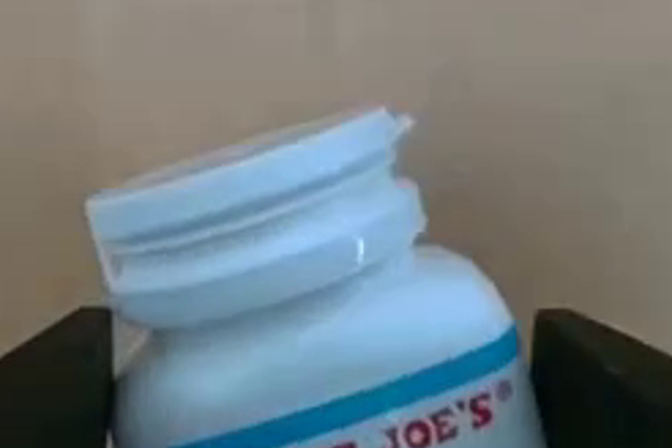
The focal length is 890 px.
How long is the white cap at its longest point (centimetres)? Roughly is fine.
3 centimetres

If I drew a straight line from the white bottle seen at (x=329, y=443) to the white cap seen at (x=249, y=225), how long would it be (centimetres)? Roughly is fine.
2 centimetres

